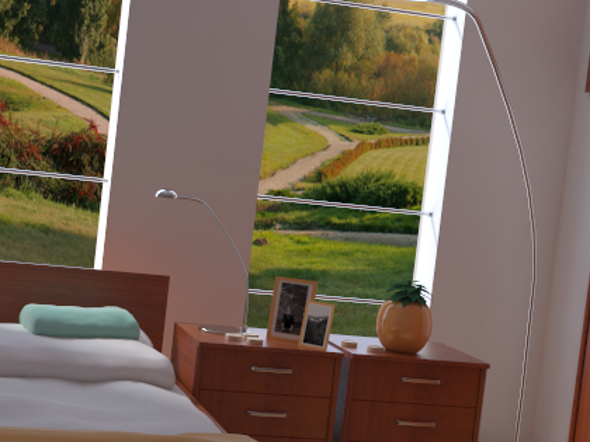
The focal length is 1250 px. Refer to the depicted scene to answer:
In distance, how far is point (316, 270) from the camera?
636 centimetres

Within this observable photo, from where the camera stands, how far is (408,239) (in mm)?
6349

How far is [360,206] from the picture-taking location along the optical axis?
14.8ft

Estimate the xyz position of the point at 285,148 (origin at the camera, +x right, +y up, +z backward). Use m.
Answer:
(-0.05, 0.37, -6.32)

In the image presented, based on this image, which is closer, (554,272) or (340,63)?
(554,272)

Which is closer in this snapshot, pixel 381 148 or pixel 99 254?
pixel 99 254

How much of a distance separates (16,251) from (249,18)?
7.90ft

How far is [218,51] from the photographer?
4.22m

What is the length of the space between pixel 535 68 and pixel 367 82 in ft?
6.02

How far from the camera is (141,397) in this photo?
321 centimetres

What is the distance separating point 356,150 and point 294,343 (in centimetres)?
269

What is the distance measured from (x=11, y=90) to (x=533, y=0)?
8.96ft

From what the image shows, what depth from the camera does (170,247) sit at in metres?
4.23

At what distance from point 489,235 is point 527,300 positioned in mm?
289

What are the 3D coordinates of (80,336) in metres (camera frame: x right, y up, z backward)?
(-0.62, -0.33, -3.55)

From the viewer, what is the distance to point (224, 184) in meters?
4.26

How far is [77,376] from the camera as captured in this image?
132 inches

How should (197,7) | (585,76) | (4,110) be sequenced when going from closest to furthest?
(197,7) < (585,76) < (4,110)

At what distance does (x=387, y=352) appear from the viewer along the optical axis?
3781mm

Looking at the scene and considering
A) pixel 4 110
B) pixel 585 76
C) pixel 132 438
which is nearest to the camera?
pixel 132 438

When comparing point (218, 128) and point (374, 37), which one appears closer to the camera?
point (218, 128)

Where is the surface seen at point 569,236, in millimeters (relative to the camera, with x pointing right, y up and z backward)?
(982, -56, -4547)

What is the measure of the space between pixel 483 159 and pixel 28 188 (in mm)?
2564
